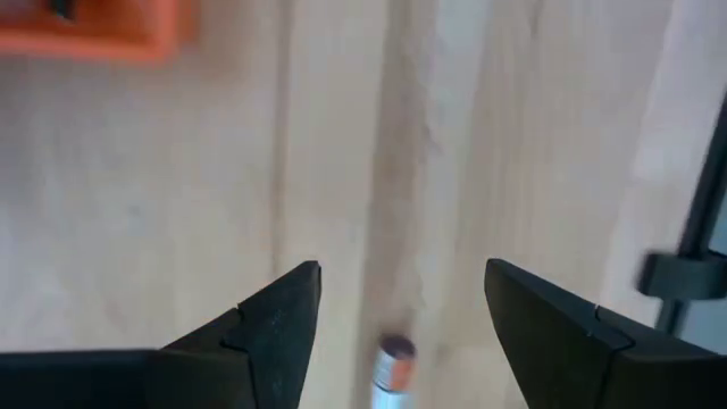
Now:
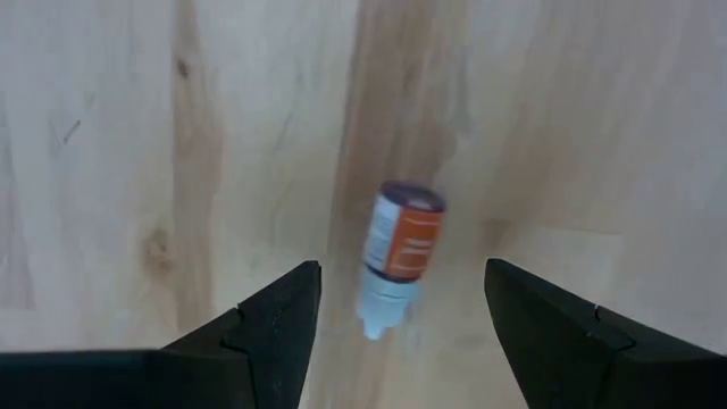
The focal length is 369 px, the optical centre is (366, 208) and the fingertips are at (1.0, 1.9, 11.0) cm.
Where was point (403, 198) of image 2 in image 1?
[394, 352]
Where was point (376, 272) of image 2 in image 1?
[383, 389]
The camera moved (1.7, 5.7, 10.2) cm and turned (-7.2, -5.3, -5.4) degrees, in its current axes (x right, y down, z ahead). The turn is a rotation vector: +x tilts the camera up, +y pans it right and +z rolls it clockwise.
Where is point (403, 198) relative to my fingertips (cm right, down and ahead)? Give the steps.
In image 1: (394, 352)
Lens distortion: small
Corrected for the turn = (394, 352) rotated by (7.2, 5.3, 5.4) degrees = (416, 305)
Parallax in y = 305 - 198 = 107 px
Pixels from centre = 305 - 208 = 97 px
Depth = (focal length * move down - pixels from centre * move ahead) / parallax = (369 * 5.7 - 97 * 10.2) / 107 = (2103.3 - 989.4) / 107 = 1113.9 / 107 = 10.4 cm
Right of the camera = (x - centre x) * depth / focal length = (403 - 366) * 10.4 / 369 = 1.0 cm
Down from the camera = (y - centre y) * depth / focal length = (198 - 208) * 10.4 / 369 = -0.3 cm
From the fingertips = (right, down, depth) - fingertips = (1.0, -0.3, 10.4) - (1.0, 1.9, 11.0) = (0.0, -2.2, -0.6) cm
Would closing now pinch that exact spot? no
